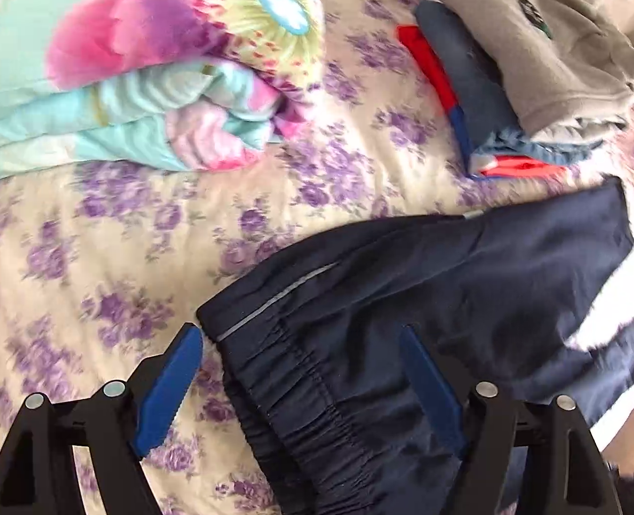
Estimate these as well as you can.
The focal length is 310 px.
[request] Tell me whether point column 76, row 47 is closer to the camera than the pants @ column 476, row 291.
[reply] yes
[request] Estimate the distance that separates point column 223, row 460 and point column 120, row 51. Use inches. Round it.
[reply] 11 in
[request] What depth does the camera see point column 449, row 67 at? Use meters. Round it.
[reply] 0.23 m
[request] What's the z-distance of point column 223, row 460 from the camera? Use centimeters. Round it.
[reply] 19 cm
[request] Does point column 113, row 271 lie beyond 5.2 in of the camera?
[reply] yes
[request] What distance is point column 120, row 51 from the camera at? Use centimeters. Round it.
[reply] 11 cm
